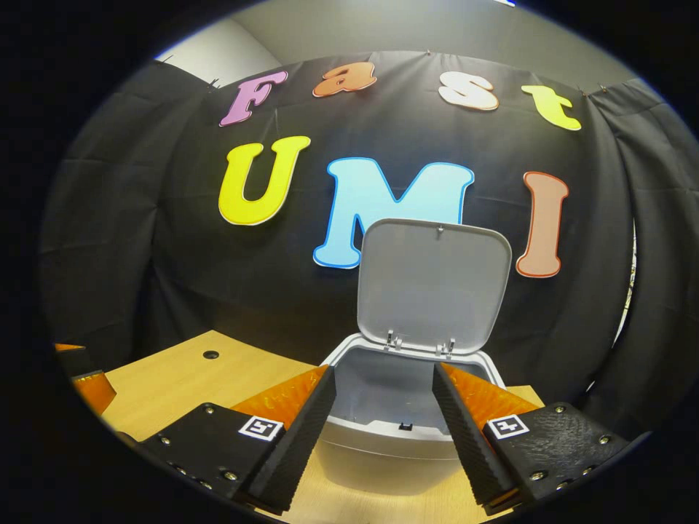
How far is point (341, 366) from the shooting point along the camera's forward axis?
0.944 ft

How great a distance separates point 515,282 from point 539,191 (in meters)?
0.267

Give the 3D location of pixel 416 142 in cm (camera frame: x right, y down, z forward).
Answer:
(15.1, -33.3, 47.6)

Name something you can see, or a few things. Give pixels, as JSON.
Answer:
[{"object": "grey plastic desktop bin", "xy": [389, 444]}]

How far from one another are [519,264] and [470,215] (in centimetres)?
17.7

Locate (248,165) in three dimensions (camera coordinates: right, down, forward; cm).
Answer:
(-31.8, -33.1, 60.5)

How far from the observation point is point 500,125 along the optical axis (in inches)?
16.21

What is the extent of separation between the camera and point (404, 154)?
48.5 cm

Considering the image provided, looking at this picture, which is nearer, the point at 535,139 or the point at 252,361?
the point at 535,139

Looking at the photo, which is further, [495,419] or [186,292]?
[186,292]

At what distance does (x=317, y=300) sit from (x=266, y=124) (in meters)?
0.650

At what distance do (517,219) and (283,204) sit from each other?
0.577m

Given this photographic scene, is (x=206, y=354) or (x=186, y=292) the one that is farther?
(x=186, y=292)

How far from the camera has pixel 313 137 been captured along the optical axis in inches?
21.79

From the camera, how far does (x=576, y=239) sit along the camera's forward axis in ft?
1.236

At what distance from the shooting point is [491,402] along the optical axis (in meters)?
0.076

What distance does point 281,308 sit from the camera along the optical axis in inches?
24.02

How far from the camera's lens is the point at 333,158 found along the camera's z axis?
0.536 m
